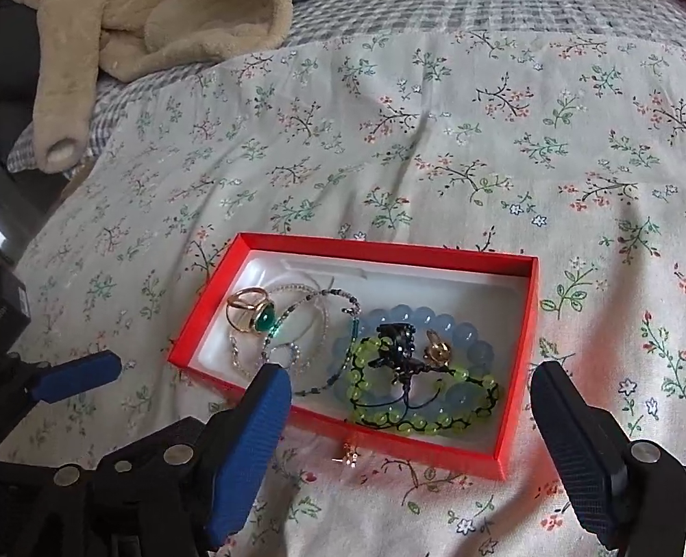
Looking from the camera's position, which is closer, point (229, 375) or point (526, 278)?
point (526, 278)

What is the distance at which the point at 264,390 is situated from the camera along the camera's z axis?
10.5 centimetres

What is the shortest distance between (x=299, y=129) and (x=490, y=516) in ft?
1.313

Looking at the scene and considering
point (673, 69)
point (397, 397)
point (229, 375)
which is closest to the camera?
point (397, 397)

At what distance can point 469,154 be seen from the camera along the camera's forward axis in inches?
12.59

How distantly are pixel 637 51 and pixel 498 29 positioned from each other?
0.153 m

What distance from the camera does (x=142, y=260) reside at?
36.7cm

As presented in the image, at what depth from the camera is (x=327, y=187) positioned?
0.344m

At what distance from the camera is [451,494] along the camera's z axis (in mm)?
173

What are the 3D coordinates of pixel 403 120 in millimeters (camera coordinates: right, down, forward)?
(54, -148, 374)

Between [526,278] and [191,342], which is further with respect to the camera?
[191,342]

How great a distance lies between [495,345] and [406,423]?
2.00 inches

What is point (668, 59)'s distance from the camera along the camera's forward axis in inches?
10.97

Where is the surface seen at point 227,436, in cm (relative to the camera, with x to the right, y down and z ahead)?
(-2.6, 3.5, 8.7)

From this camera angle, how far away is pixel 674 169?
0.250 metres

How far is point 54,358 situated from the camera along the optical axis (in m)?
0.329

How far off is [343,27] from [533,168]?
1.112ft

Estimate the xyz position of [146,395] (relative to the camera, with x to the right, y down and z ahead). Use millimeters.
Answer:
(-145, 85, 277)

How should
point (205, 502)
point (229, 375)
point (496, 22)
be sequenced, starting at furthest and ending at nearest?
1. point (496, 22)
2. point (229, 375)
3. point (205, 502)

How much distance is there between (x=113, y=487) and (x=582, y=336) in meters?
0.219

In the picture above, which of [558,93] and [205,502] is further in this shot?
[558,93]

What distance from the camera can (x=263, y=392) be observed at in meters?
0.104

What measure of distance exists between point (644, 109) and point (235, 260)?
0.359 metres
